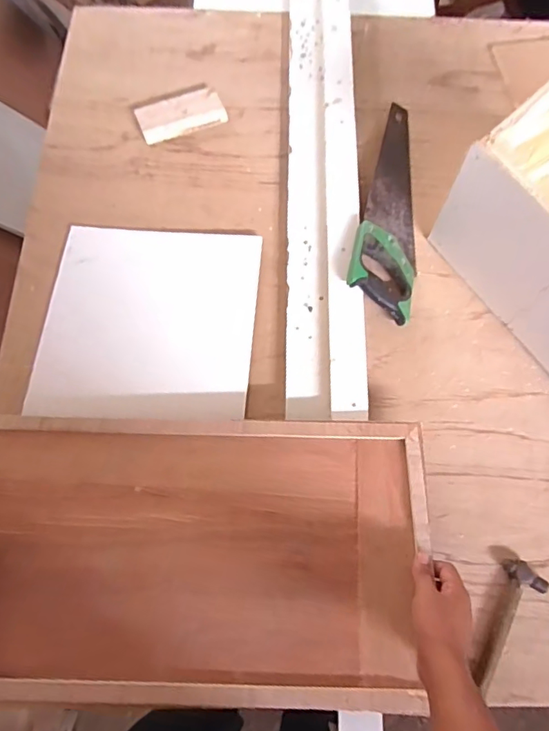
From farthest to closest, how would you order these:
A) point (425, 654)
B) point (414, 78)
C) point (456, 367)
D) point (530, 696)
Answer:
point (414, 78) → point (456, 367) → point (530, 696) → point (425, 654)

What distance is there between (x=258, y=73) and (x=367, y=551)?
0.85 metres

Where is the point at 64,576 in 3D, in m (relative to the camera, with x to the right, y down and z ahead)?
(-0.253, 0.255, 0.615)

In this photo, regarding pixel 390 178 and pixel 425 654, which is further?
pixel 390 178

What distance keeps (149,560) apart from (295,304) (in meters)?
0.41

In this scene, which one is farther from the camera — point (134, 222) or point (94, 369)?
point (134, 222)

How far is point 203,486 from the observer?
2.176 ft

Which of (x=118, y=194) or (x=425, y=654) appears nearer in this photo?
(x=425, y=654)

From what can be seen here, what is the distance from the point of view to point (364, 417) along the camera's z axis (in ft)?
2.28

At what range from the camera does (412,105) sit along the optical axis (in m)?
0.91

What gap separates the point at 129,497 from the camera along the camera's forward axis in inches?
26.18

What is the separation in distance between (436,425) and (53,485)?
0.54 m

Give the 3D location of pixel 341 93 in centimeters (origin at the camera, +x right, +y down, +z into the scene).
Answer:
(12.0, -48.3, 86.9)

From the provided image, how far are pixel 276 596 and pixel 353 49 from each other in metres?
0.93

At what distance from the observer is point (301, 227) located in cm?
81.3

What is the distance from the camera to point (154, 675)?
0.58 meters

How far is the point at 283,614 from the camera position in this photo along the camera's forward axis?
2.015ft

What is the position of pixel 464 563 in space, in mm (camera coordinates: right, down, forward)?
(260, 270, 672)

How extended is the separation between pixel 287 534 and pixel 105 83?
0.84 meters

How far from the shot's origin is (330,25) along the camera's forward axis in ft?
3.02

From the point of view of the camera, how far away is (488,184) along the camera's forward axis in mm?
636

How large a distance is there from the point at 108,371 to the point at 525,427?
0.63 m

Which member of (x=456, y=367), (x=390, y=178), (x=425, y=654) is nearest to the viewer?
(x=425, y=654)
